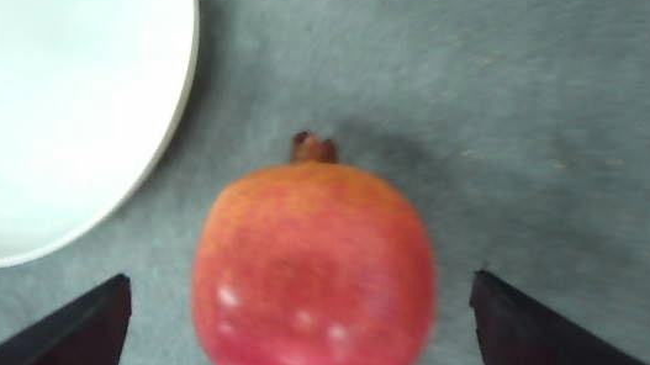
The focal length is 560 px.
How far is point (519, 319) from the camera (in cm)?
10.1
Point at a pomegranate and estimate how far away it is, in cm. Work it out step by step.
Location: (312, 275)
Edge pixels: (210, 210), (412, 363)
Size in the image = sqrt((412 - 210)**2 + (363 - 210)**2) = 253 px
Real size ~ 7.0 cm
Depth = focal length * real size / size in the image = 560 * 7.0 / 253 = 15.5 cm
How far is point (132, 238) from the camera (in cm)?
24.7
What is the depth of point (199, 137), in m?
0.244
